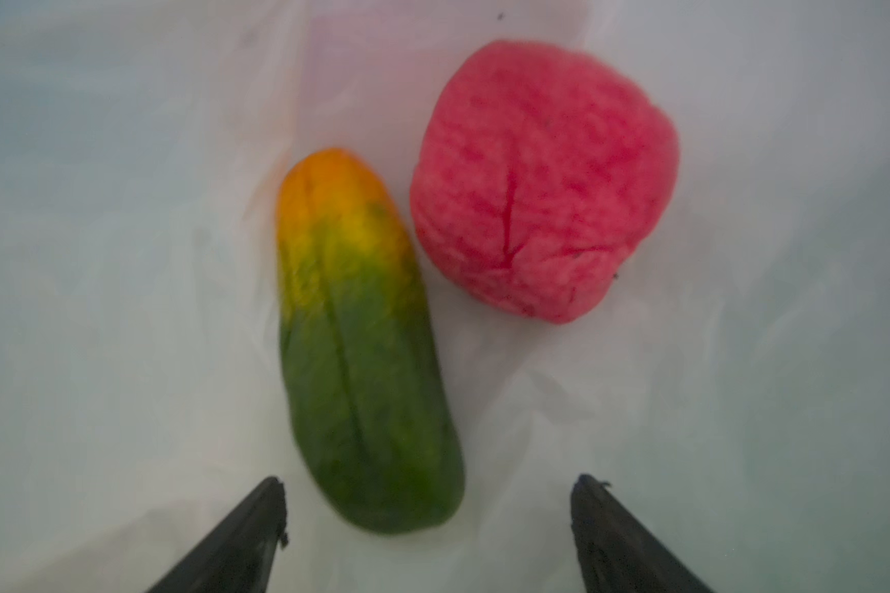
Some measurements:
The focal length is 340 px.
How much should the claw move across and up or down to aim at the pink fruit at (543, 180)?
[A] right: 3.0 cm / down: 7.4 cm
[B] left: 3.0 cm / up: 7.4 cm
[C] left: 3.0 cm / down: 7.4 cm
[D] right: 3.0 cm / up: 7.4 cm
[D]
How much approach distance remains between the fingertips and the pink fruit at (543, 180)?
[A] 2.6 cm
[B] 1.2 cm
[A]
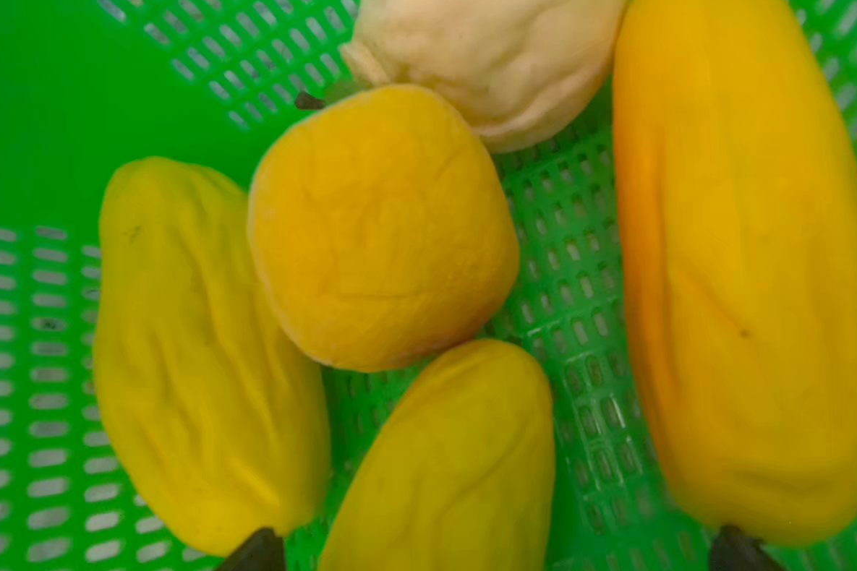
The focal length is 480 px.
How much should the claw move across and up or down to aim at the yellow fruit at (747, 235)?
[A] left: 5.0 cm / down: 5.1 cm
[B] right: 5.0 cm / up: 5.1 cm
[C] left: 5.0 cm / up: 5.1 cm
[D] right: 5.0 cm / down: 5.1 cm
[B]
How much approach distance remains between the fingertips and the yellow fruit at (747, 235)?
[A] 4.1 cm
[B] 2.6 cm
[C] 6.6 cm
[B]
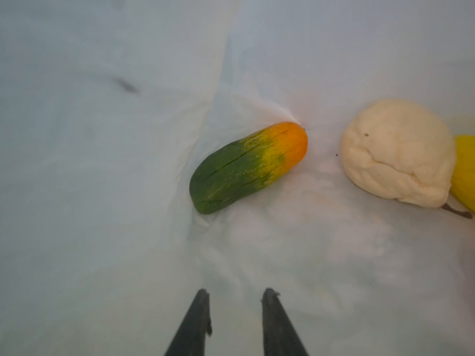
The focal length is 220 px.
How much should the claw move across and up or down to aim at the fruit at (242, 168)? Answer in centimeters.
right: 0.9 cm / up: 0.1 cm
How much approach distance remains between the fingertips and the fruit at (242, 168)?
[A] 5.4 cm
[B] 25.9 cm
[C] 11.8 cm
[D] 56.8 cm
[C]
